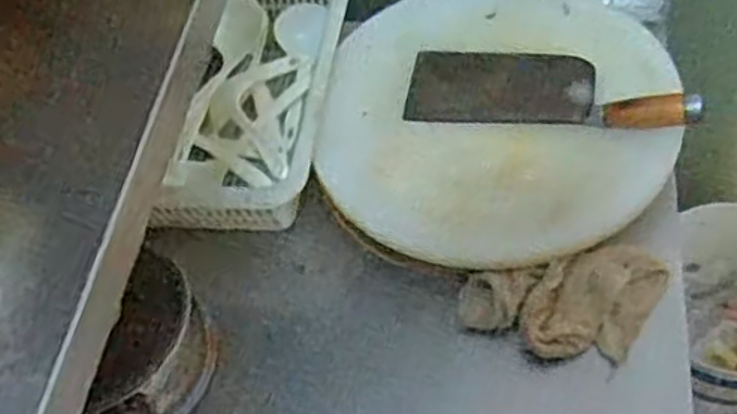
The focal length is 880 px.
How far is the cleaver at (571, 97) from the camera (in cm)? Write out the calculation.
Edges: (406, 93), (702, 100)
Actual span ≈ 30.3 cm
Apparent span = √((702 − 406)² + (100 − 93)²) = 296 px
Depth = focal length × actual span / apparent span = 880 × 30.3 / 296 = 90.1 cm
